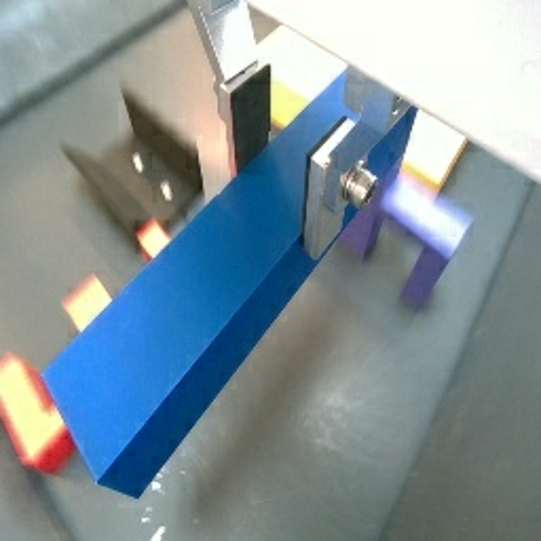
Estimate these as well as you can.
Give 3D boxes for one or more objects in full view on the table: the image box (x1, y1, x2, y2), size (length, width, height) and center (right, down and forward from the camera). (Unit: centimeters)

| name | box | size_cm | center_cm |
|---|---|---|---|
| purple bridge block | [342, 165, 473, 309] | [11.7, 8.4, 6.7] | [14.2, -4.7, 31.3] |

